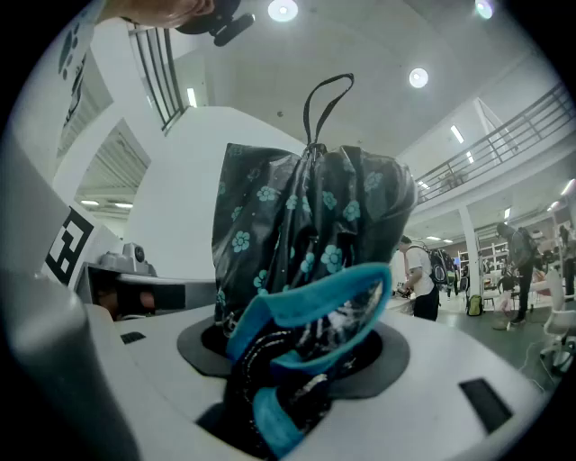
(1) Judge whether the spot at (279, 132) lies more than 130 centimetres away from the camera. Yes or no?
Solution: yes
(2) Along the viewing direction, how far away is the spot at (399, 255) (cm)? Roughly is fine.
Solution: 196 centimetres
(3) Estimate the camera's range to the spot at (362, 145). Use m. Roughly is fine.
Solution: 4.34 metres
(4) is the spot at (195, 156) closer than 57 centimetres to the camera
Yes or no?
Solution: no
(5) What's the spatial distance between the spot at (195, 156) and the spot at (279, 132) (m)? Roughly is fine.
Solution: 1.29 metres
